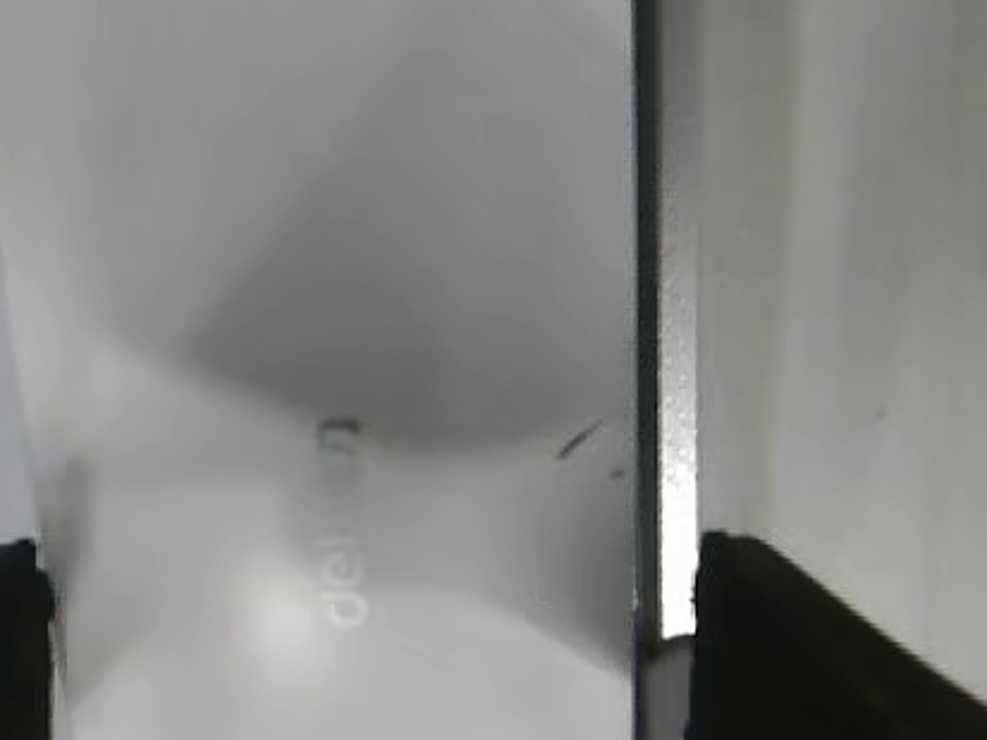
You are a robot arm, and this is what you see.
Operator: How much must you move, and which ways, to put your fingers on the eraser at column 314, row 387, in cm?
Robot: Left 0.5 centimeters, up 2.5 centimeters and forward 0.2 centimeters
